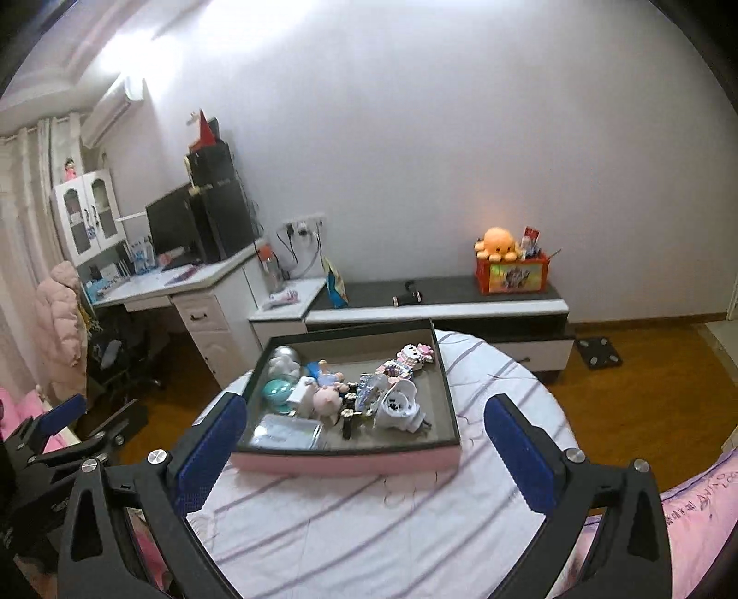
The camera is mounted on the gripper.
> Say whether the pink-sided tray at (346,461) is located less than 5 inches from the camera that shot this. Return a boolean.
False
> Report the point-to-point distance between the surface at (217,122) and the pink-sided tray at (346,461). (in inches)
62.4
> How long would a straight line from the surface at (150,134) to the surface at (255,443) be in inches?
84.1
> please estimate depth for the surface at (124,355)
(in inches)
53.5
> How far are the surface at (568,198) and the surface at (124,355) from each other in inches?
107.4
